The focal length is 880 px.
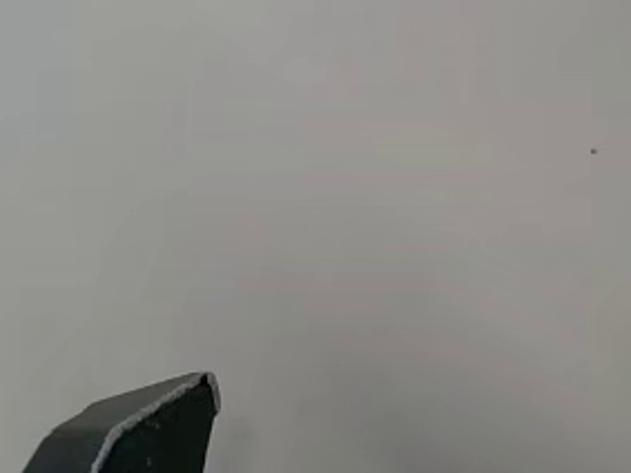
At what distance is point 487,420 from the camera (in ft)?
0.40

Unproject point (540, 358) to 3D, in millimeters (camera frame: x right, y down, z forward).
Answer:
(33, 18, 126)

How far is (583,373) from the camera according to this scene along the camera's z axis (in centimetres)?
12.3

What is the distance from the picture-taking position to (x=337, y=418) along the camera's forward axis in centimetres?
12.9

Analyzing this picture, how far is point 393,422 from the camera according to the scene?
127 mm

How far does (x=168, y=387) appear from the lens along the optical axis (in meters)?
0.09

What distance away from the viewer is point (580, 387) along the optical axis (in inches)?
4.78

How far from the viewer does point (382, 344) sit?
13.5cm

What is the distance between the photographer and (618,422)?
0.383 ft

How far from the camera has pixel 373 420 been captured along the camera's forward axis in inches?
5.03

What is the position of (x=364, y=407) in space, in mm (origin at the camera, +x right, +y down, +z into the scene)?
(7, 25, 129)
